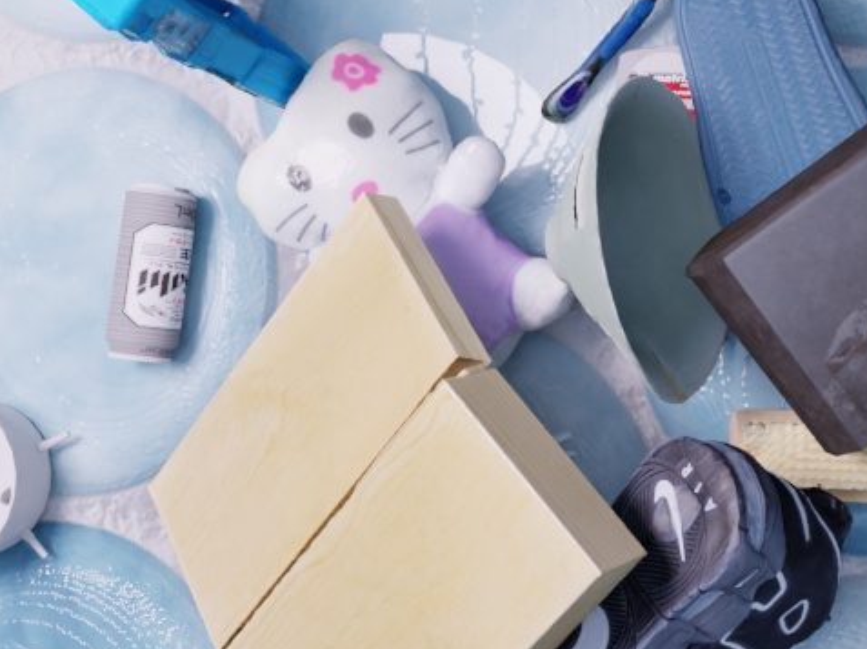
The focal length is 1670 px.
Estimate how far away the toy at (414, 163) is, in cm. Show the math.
Edge pixels: (282, 109), (567, 311)
Real size: about 20.2 cm
Apparent size = sqrt((567 - 282)^2 + (311 - 109)^2) = 349 px
Depth = focal length * real size / apparent size = 1670 * 20.2 / 349 = 96.7 cm
